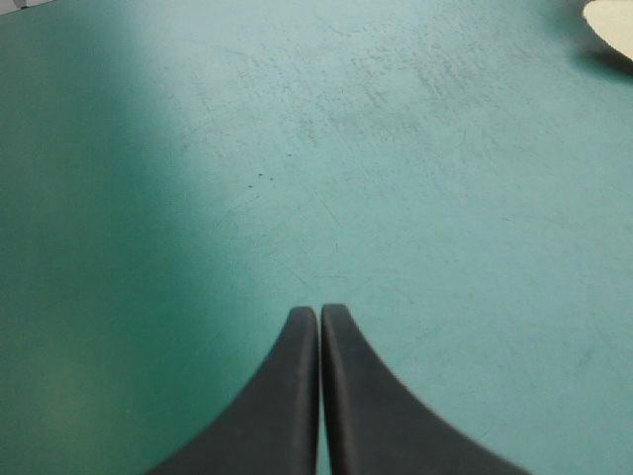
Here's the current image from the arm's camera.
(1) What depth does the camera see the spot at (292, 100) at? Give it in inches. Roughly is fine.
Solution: That's 17 in.
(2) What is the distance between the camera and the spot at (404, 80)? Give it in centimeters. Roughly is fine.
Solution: Roughly 44 cm.
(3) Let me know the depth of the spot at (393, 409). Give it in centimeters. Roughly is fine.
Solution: The depth is 7 cm.
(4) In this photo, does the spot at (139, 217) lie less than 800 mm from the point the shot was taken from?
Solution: yes
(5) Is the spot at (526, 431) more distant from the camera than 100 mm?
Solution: yes
